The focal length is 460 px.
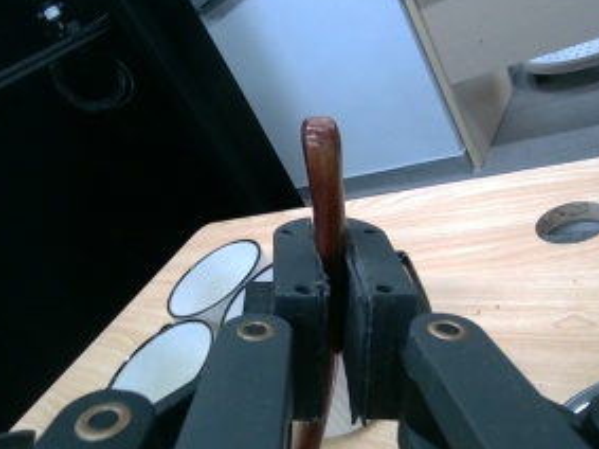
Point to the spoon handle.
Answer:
[322, 174]

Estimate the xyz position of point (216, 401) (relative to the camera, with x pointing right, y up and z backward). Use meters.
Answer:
(-0.010, -0.021, -0.055)

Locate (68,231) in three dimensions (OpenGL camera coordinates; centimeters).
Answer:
(-70.3, -2.3, -137.6)

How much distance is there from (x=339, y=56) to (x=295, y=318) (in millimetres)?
1625

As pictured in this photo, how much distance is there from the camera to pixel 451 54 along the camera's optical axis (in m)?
1.422

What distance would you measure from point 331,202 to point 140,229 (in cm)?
156.8

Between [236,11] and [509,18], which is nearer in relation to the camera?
[509,18]

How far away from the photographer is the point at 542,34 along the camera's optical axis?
1.292 metres

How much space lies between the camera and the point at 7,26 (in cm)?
128.0

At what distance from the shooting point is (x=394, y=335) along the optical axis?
77mm

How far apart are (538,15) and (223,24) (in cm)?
104.3

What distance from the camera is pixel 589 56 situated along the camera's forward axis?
5.342 feet

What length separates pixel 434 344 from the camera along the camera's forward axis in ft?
0.221

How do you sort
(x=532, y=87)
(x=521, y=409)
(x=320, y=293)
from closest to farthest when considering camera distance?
(x=521, y=409) → (x=320, y=293) → (x=532, y=87)

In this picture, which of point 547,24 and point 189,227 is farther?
point 189,227

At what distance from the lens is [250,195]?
1736 mm

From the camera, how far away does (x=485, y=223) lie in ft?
1.305

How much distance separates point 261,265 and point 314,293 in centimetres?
26.2
